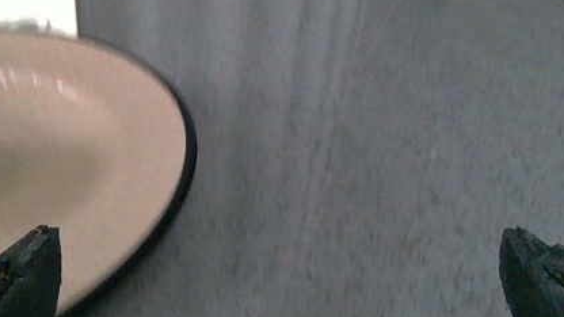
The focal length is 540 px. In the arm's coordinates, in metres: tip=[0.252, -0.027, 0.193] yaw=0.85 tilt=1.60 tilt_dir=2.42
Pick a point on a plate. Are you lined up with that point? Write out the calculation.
Plate: pixel (82, 136)
Where the gripper would land if lowered straight down: below the image
Error right in the image ≈ -0.076 m
Error up in the image ≈ 0.145 m
Image right, in the arm's axes = (cos(yaw), sin(yaw)) = (cos(0.85), sin(0.85)) = (0.660, 0.751)
Image up, in the arm's axes = (-sin(yaw), cos(yaw)) = (-0.751, 0.660)
Move = error right × image right + error up × image up = -0.076 × (0.660, 0.751) + 0.145 × (-0.751, 0.660) = (-0.159, 0.039) m
Target = tip + move = (0.252, -0.027) + (-0.159, 0.039) = (0.093, 0.012) m
Length of the move = √((-0.159)² + 0.039²) = 0.164 m
Lined up (within 0.02 m)? 0.164 ≥ 0.02, so no
